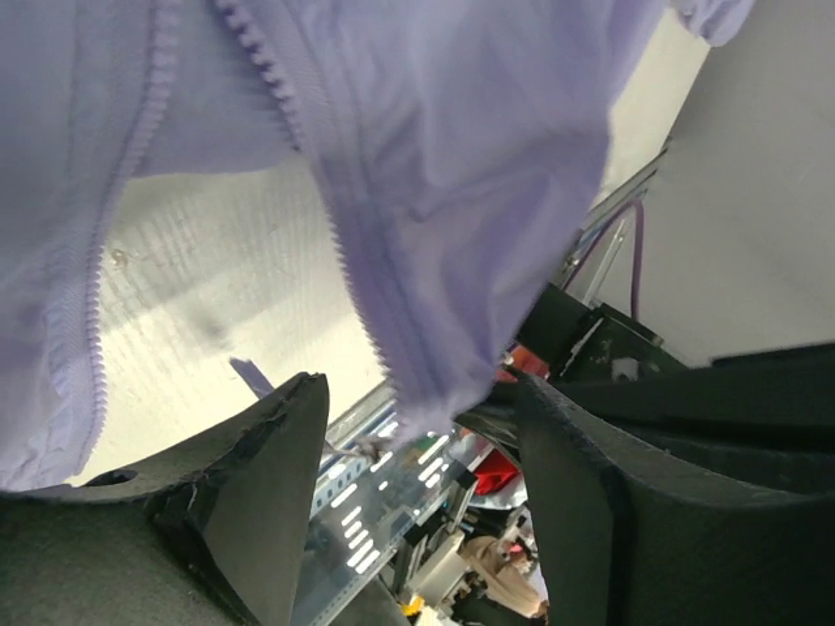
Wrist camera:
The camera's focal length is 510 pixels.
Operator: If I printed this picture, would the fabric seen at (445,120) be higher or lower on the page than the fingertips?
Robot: higher
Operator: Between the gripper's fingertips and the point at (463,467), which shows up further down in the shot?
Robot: the point at (463,467)
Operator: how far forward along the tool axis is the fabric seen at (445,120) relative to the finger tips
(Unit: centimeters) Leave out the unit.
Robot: 5.1
